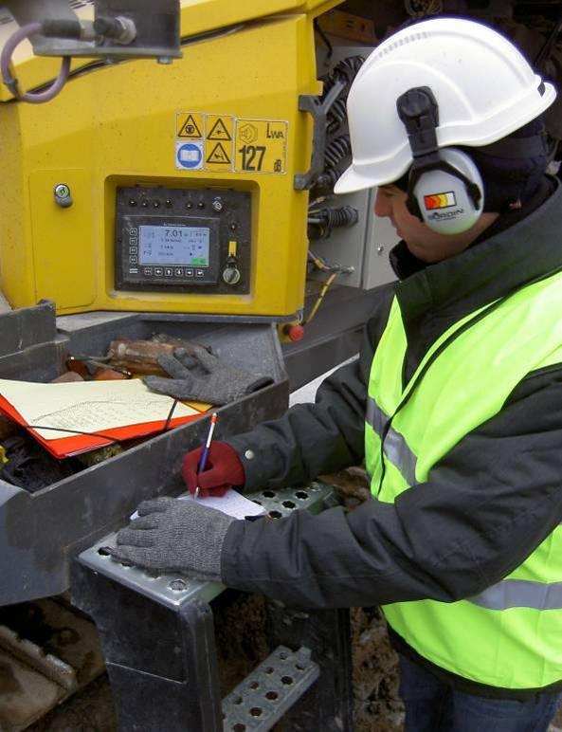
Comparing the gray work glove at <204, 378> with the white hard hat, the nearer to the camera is the white hard hat.
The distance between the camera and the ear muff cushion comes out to 1.4 metres.
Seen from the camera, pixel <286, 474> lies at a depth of 1.7 metres.
